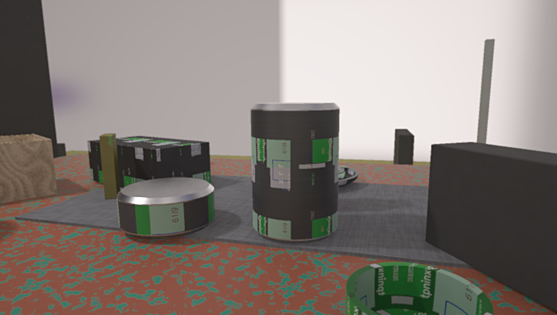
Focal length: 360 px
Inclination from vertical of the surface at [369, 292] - 3°
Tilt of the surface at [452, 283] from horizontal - 90°
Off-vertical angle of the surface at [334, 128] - 0°
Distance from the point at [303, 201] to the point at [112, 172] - 25.2 centimeters
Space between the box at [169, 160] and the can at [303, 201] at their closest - 15.2 centimeters
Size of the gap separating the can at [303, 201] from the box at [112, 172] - 19.0 centimeters
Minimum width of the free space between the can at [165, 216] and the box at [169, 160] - 5.5 centimeters
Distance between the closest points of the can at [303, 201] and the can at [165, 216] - 3.9 centimeters
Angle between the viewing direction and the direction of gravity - 81°
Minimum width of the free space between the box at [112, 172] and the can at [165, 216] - 7.9 centimeters
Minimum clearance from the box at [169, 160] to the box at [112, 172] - 1.4 centimeters
